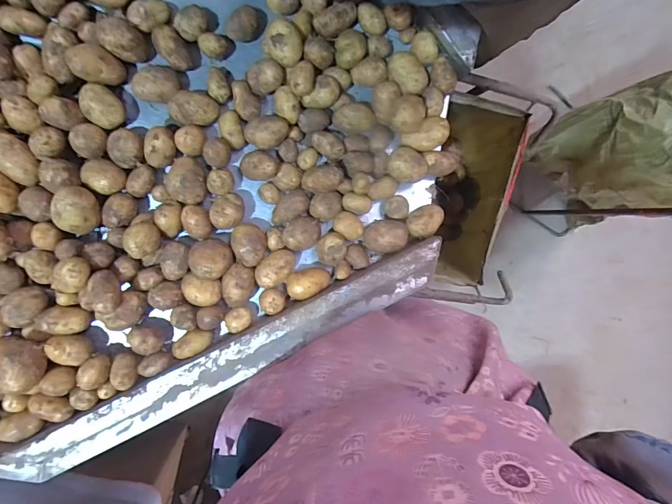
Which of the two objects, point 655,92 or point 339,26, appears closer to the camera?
point 339,26

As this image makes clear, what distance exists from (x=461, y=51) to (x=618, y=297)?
1269 millimetres

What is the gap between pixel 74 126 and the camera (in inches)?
17.43

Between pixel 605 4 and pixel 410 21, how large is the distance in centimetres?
97.0

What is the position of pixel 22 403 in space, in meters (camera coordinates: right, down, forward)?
(-0.381, 0.184, 0.462)

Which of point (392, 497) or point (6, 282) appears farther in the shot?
point (6, 282)

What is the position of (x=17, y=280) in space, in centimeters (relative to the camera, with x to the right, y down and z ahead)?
(-38.4, 3.4, 45.9)

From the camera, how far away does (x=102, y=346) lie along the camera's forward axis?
488 millimetres

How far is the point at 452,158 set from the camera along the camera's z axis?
0.516 metres

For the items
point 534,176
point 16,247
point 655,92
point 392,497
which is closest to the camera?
point 392,497

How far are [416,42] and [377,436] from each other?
48.6 centimetres

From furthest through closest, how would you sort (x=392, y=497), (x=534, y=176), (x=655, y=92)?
1. (x=534, y=176)
2. (x=655, y=92)
3. (x=392, y=497)

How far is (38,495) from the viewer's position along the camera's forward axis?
1.620ft

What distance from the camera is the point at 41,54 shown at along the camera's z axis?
1.425ft

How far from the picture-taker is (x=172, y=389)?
1.502 feet

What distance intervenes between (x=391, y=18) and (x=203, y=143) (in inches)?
11.42

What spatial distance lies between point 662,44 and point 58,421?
1858 millimetres

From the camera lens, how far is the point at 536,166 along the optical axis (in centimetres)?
125.0

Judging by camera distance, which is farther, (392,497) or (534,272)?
(534,272)

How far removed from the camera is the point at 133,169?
465 mm

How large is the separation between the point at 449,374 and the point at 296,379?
0.484 ft

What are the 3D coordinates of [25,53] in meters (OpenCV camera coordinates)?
(-0.352, -0.225, 0.431)

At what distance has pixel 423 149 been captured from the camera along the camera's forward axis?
509mm
